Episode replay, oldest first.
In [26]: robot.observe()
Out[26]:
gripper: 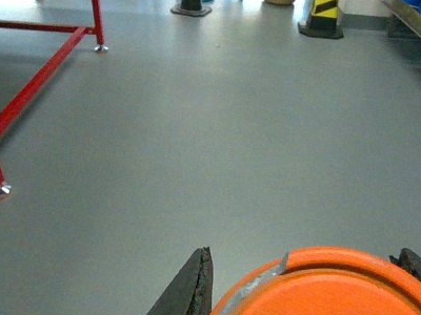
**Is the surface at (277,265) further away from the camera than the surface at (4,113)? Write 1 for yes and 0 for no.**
0

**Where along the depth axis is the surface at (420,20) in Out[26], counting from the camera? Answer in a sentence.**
The camera is 255.7 cm from the surface at (420,20) in Out[26].

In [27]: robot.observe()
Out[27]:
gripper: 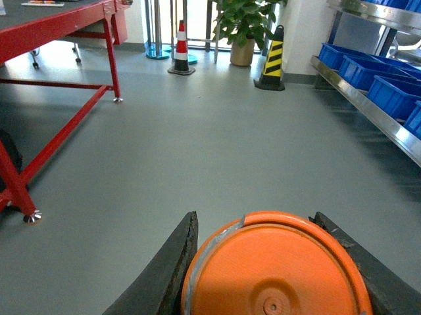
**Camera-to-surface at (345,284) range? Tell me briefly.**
Depth: 6.1 cm.

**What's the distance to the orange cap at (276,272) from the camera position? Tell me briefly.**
Depth: 6.3 cm.

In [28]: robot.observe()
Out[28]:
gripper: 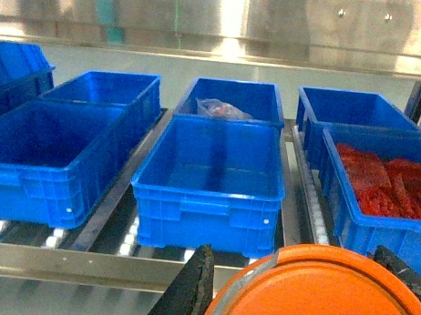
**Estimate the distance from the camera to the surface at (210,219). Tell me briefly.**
Looks like 77.7 cm.

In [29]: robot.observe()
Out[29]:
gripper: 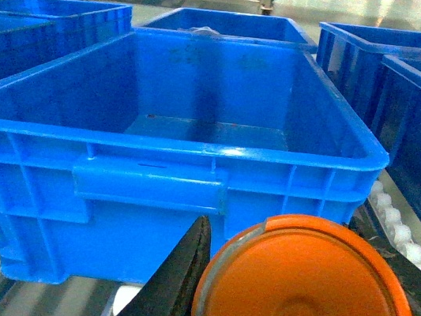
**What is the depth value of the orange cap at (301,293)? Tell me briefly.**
Looks like 6.1 cm.

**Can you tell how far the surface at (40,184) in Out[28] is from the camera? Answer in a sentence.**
Its depth is about 82.5 cm.

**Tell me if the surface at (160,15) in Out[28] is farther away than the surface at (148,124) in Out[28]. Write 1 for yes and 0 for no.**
0

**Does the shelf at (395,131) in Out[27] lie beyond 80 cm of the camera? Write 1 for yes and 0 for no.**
1

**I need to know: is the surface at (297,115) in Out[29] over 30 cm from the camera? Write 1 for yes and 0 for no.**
1

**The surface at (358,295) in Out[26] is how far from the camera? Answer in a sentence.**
It's 8.3 cm away.

